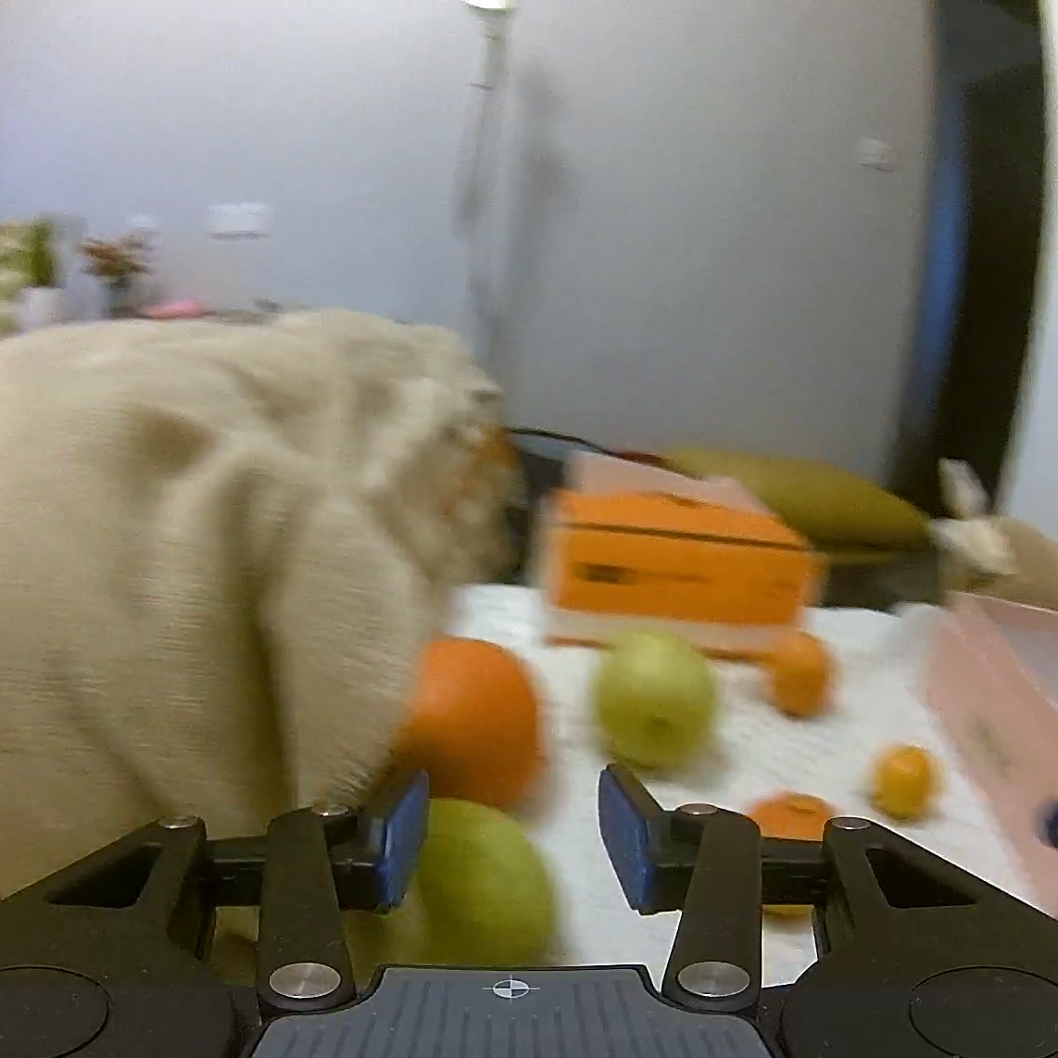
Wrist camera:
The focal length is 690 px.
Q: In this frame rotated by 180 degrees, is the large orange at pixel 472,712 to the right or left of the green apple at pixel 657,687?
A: right
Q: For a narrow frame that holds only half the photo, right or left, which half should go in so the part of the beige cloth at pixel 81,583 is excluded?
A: right
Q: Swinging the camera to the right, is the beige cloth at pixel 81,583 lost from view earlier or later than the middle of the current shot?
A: earlier
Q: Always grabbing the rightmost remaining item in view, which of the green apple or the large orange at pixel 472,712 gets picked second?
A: the large orange
